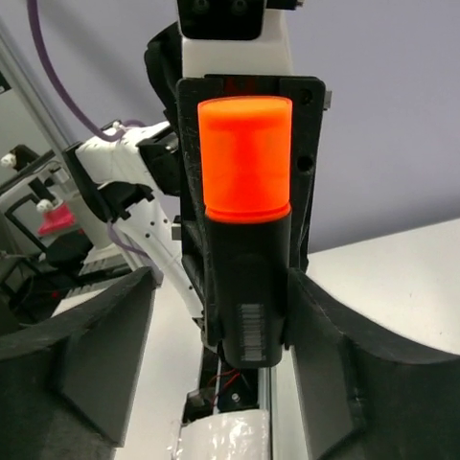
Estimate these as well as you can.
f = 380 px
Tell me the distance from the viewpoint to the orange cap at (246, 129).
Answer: The distance from the camera to the orange cap at (246, 129) is 9.8 cm.
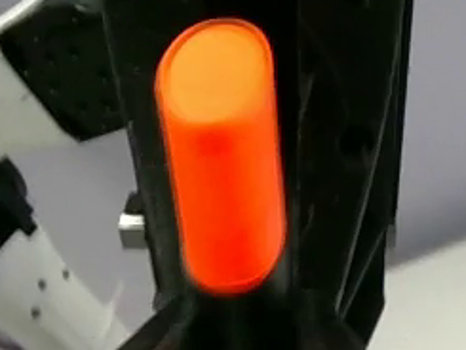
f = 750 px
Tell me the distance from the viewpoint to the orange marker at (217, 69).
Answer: The distance from the camera to the orange marker at (217, 69) is 10.6 cm.
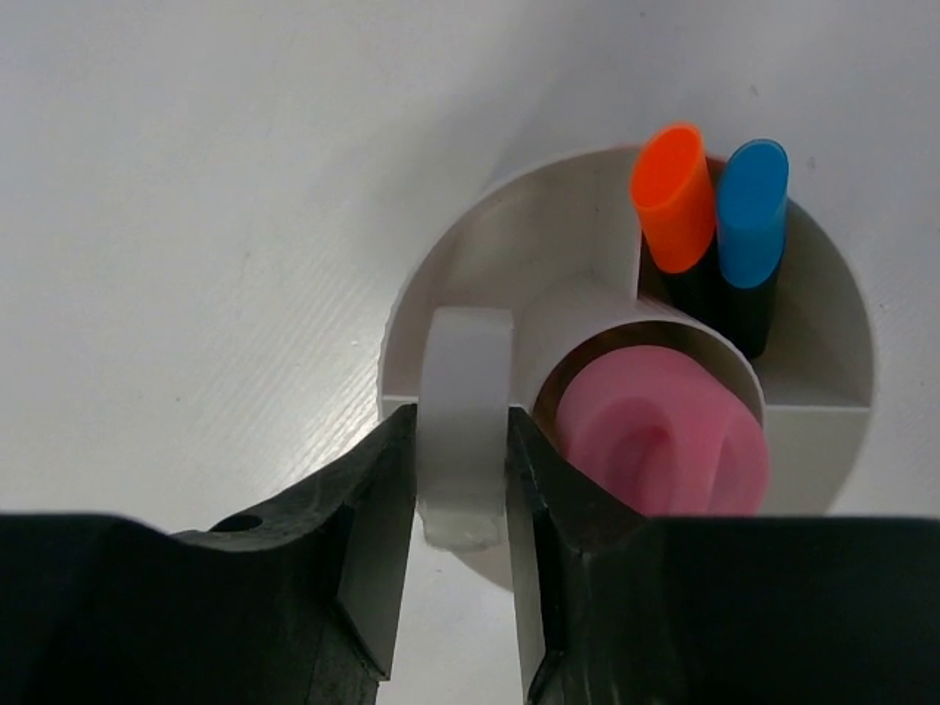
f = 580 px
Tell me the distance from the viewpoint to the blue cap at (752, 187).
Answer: The distance from the camera to the blue cap at (752, 187) is 14.0 cm.
